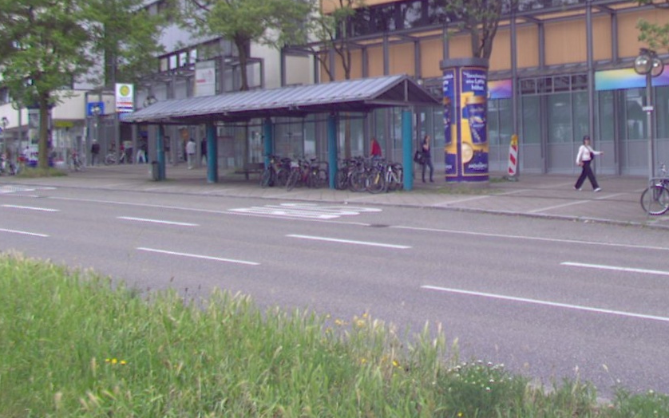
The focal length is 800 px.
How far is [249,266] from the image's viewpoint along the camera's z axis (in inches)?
448

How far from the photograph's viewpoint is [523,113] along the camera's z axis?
3319 cm

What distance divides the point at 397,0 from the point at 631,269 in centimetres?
2918

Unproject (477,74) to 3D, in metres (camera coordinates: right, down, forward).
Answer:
(4.53, -4.11, 24.64)

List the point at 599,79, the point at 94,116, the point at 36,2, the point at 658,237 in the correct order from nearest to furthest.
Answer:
the point at 658,237 → the point at 599,79 → the point at 36,2 → the point at 94,116

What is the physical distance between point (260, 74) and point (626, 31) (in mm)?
20975

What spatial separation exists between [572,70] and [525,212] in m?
14.4

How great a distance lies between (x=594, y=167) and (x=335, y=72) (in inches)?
646

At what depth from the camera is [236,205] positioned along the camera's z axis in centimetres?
2481

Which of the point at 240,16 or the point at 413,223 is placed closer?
the point at 413,223

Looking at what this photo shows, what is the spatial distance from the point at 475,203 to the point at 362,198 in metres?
4.45

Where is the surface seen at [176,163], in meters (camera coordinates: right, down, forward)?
(-8.96, -2.71, 48.59)

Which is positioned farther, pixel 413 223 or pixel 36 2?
pixel 36 2

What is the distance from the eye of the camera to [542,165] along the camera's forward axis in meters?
32.3

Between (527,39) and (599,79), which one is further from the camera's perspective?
(527,39)

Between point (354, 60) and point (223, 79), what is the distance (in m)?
7.38

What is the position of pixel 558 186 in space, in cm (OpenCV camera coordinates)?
(772, -70, 2672)

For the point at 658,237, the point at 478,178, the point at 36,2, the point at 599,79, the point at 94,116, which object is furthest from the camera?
the point at 94,116

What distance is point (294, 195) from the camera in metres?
27.3

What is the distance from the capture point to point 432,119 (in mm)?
36632

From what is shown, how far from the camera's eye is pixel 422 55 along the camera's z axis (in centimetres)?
3672

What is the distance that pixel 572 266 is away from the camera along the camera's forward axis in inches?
425

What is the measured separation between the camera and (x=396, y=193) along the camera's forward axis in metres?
25.6
